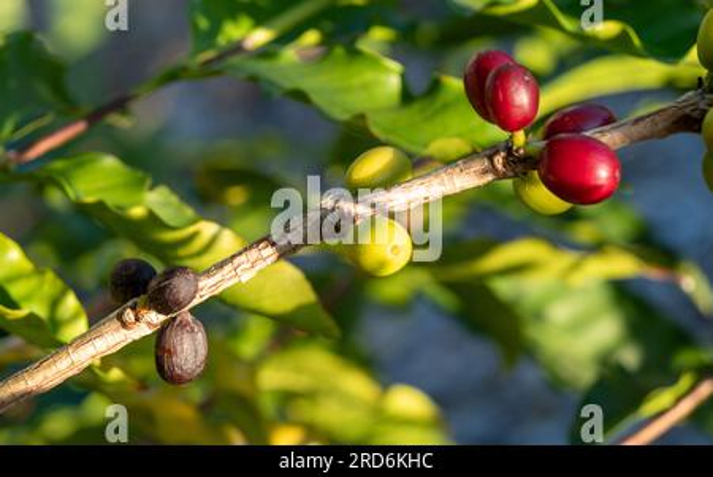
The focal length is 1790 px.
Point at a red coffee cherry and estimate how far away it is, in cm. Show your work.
Pixel: (579, 168)
Edge pixels: (542, 156), (618, 183)
Size in the image = sqrt((618 - 542)^2 + (183 - 156)^2) = 81 px
True size ≈ 1.5 cm
Distance from the camera = focal length * true size / size in the image = 1790 * 1.5 / 81 = 33.1 cm
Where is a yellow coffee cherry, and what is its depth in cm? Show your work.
Pixel: (382, 248)
Edge pixels: (352, 262), (409, 235)
Size in the image = sqrt((409 - 352)^2 + (262 - 235)^2) = 63 px
True size ≈ 1.2 cm
Distance from the camera = focal length * true size / size in the image = 1790 * 1.2 / 63 = 34.1 cm
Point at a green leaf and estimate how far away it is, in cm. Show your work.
Pixel: (179, 236)
Edge pixels: (56, 160), (335, 328)
Size in the image = sqrt((335 - 56)^2 + (328 - 160)^2) = 326 px
True size ≈ 7.7 cm
Distance from the camera = focal length * true size / size in the image = 1790 * 7.7 / 326 = 42.3 cm
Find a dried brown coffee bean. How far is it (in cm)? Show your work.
Pixel: (181, 349)
Edge pixels: (175, 384), (187, 312)
Size in the image = sqrt((187 - 175)^2 + (384 - 312)^2) = 73 px
True size ≈ 1.4 cm
Distance from the camera = focal length * true size / size in the image = 1790 * 1.4 / 73 = 34.3 cm
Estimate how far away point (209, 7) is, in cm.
50.8
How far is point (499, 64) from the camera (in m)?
0.351
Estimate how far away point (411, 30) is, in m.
0.537
